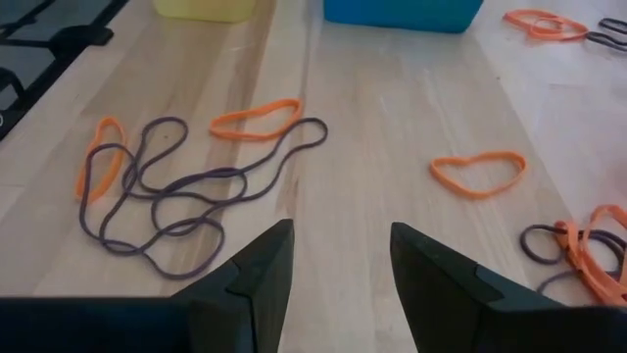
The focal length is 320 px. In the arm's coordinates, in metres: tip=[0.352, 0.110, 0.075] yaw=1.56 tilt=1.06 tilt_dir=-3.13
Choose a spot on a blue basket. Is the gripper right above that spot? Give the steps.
Blue basket: at (445, 16)
Where the gripper would land: (339, 308)
Offset right in the image ≈ 0.129 m
Offset up in the image ≈ 0.300 m
Image right, in the arm's axes = (cos(yaw), sin(yaw)) = (cos(1.56), sin(1.56)) = (0.011, 1.000)
Image up, in the arm's axes = (-sin(yaw), cos(yaw)) = (-1.000, 0.011)
Move = offset right × image right + offset up × image up = 0.129 × (0.011, 1.000) + 0.300 × (-1.000, 0.011) = (-0.299, 0.132) m
Target = tip + move = (0.352, 0.110) + (-0.299, 0.132) = (0.053, 0.242) m
Length of the move = √((-0.299)² + 0.132²) = 0.327 m
Lined up (within 0.02 m)? 0.327 ≥ 0.02, so no
